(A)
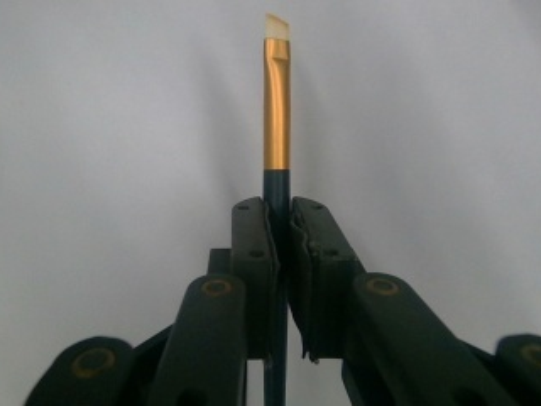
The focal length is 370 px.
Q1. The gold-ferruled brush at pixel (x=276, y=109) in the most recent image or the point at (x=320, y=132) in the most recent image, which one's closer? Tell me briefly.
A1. the gold-ferruled brush at pixel (x=276, y=109) in the most recent image

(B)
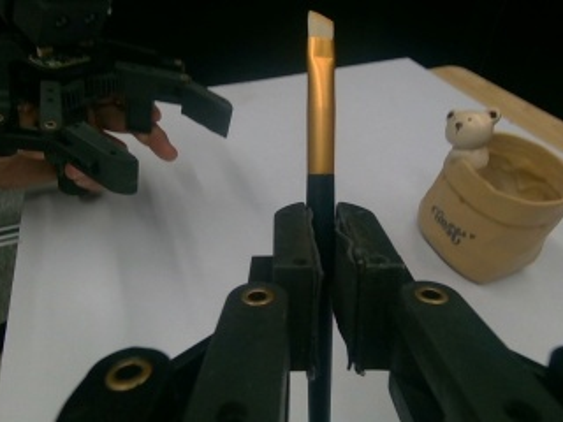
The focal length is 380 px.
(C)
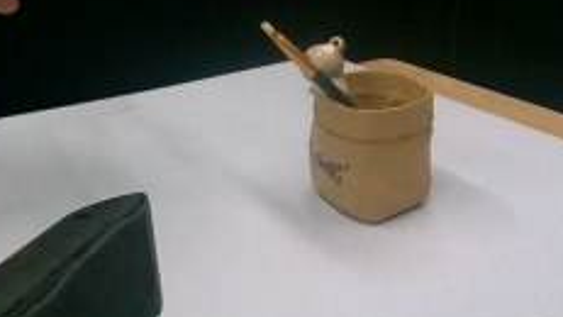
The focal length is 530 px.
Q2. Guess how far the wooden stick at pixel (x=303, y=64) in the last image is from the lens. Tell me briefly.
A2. Estimated at 320 mm.

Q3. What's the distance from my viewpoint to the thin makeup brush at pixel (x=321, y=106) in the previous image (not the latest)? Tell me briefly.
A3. It's roughly 85 mm from the lens.

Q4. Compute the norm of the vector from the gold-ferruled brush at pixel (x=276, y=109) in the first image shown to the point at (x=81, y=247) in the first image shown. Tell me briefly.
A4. Straight line: 91 mm.

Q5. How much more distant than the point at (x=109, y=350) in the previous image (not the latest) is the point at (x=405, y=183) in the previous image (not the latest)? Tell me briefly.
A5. Roughly 123 mm farther from the camera.

